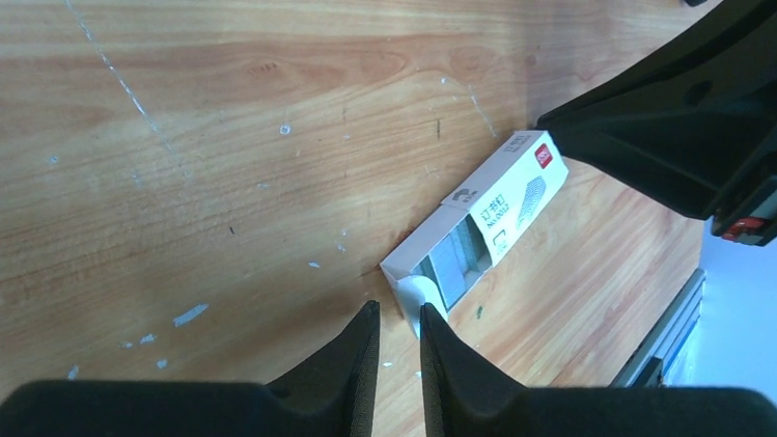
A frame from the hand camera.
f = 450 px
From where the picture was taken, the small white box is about 0.161 metres away.
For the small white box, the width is 0.031 metres.
